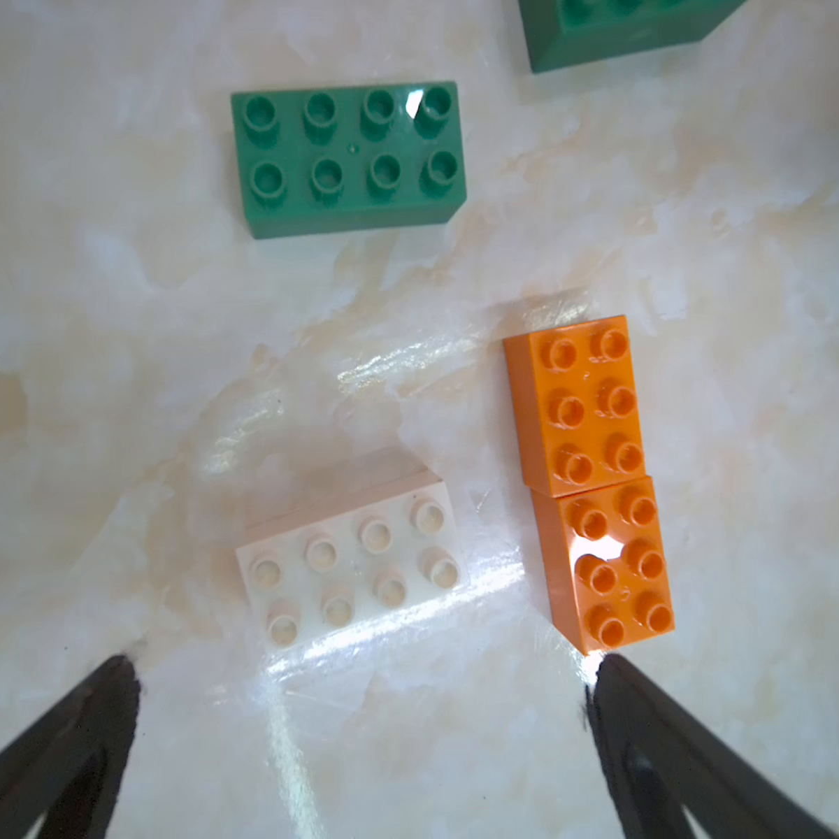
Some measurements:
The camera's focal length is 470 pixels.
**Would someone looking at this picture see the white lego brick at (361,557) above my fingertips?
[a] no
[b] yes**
b

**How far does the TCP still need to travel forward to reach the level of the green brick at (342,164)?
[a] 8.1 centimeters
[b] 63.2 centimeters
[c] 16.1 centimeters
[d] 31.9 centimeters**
a

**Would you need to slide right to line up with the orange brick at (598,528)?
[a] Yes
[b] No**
a

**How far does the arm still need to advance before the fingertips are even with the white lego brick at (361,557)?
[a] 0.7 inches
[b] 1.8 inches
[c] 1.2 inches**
b

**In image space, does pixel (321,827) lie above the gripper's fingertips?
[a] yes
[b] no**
b

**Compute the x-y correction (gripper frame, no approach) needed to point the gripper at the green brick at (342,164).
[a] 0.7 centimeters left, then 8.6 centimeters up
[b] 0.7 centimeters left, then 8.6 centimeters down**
a

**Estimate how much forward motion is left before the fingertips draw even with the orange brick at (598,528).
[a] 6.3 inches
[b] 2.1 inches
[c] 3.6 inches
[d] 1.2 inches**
b

